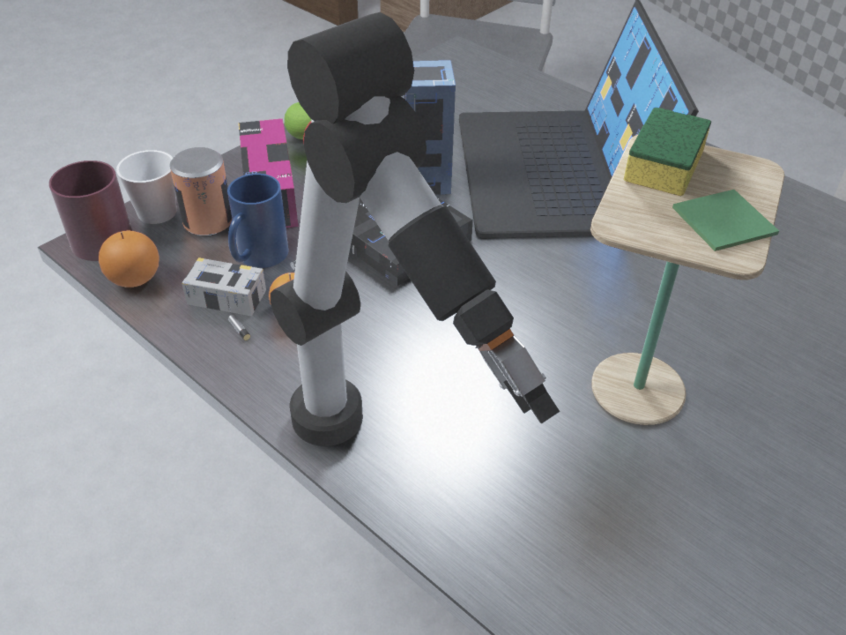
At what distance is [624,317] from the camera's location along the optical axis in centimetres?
115.1

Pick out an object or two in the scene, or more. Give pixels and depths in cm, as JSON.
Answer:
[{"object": "box", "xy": [435, 119], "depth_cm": 125.1}, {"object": "laptop", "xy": [567, 149], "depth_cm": 141.7}]

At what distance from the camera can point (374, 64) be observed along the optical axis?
61.0cm

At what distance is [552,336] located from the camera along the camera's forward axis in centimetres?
112.4

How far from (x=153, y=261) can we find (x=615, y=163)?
2.327 feet

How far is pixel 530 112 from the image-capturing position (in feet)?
4.92

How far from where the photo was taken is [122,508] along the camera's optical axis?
6.323 feet

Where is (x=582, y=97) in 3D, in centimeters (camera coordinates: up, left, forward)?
(40.0, -28.9, 156.3)

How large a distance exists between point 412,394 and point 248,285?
0.881 feet

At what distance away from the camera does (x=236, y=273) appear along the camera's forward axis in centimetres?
114.5

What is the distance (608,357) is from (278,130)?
2.062 feet

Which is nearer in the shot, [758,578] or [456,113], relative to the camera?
[758,578]

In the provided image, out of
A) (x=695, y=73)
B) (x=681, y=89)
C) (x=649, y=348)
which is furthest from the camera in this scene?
(x=695, y=73)

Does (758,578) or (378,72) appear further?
(758,578)

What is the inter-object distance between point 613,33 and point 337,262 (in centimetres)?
317.2

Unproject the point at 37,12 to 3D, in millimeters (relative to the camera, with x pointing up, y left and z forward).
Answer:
(1313, 1662, 3706)

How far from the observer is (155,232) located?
127.0 cm

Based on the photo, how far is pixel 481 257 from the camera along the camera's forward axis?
1.24 m
